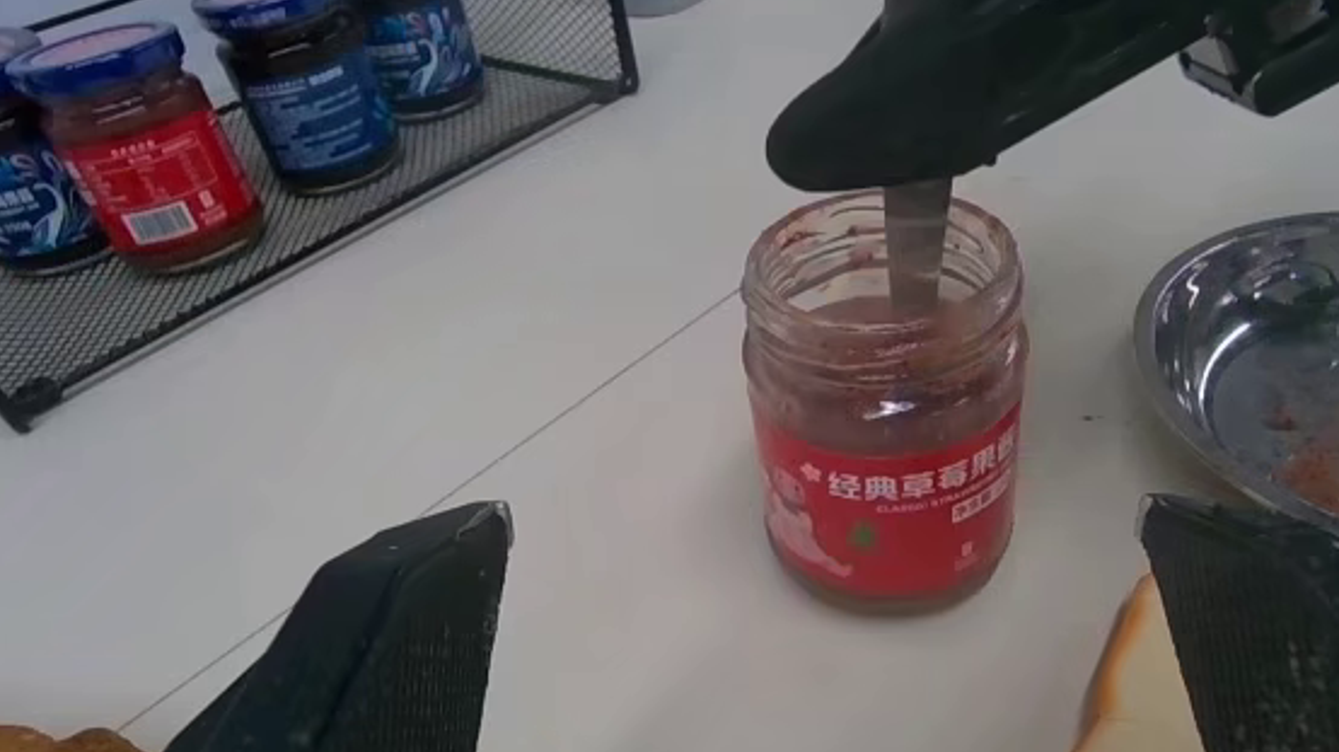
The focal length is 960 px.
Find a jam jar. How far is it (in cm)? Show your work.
Position in the image: (291, 51)
Edges: (244, 105), (364, 46)
Span in the image = √((364 - 244)² + (105 - 46)²) = 134 px
Physical span ≈ 5.5 cm
Distance = focal length × physical span / span in the image = 960 × 5.5 / 134 = 39.4 cm
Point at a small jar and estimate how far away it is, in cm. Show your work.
Position in the image: (885, 414)
Edges: (751, 406), (1022, 397)
Span in the image = √((1022 - 751)² + (406 - 397)²) = 271 px
Physical span ≈ 5.2 cm
Distance = focal length × physical span / span in the image = 960 × 5.2 / 271 = 18.4 cm
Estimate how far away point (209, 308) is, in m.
0.352
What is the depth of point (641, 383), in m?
0.291
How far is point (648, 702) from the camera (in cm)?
20.7
